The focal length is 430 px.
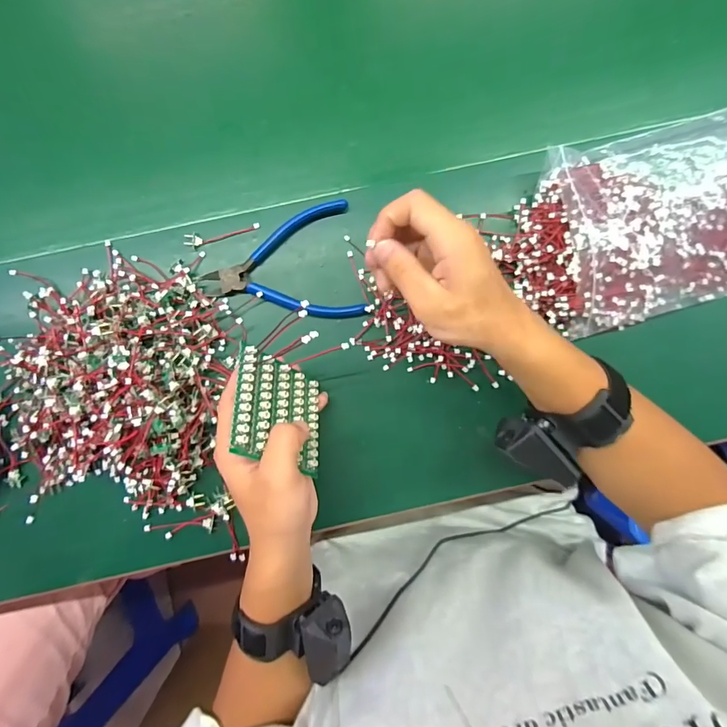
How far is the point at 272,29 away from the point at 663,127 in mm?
367

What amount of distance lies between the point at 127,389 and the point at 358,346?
0.636 ft

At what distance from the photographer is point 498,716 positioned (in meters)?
0.245

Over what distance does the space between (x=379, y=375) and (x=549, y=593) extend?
8.16 inches

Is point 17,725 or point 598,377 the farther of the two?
point 17,725

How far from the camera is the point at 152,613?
3.108 feet

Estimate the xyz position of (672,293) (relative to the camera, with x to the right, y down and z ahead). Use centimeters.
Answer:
(28.0, -6.5, 39.5)

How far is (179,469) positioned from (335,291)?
0.677 ft

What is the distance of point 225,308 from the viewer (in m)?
0.378

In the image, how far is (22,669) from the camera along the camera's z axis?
1.604 ft

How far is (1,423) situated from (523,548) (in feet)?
1.555

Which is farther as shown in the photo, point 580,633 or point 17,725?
point 17,725

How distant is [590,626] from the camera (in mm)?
280

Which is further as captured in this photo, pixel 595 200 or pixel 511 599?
pixel 595 200

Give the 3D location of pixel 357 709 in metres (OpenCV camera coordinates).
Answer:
(-0.004, 0.219, 0.284)

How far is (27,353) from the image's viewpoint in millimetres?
367

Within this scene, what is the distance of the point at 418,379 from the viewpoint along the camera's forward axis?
0.394m

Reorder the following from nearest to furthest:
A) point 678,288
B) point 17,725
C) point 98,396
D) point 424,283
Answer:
point 424,283, point 98,396, point 678,288, point 17,725

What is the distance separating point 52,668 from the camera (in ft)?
1.691

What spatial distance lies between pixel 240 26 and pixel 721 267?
0.502m

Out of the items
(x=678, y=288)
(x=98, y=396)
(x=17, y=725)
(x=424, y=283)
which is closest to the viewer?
(x=424, y=283)

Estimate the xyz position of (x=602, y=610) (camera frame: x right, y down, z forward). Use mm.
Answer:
(153, 157, 288)

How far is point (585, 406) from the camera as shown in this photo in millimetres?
301
